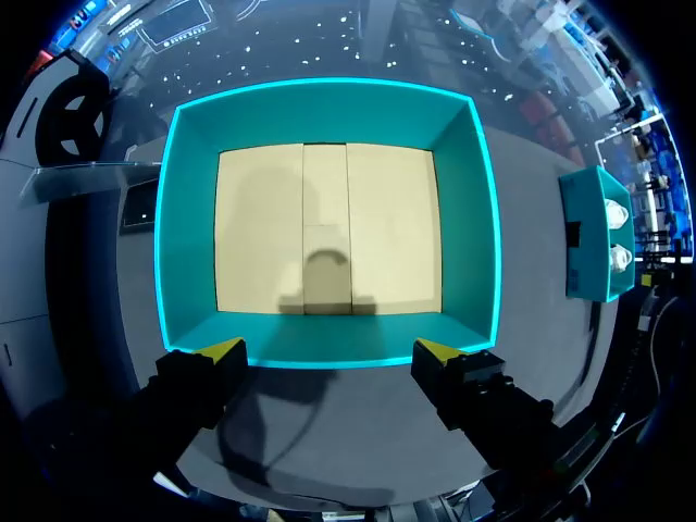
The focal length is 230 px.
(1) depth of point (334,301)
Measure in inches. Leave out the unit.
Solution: 13.0
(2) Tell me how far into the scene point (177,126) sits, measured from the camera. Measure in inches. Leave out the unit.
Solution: 7.8
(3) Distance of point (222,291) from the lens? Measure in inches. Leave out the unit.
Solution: 12.9
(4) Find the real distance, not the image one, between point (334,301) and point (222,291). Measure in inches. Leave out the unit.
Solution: 6.9
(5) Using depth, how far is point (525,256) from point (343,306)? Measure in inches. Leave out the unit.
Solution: 14.7
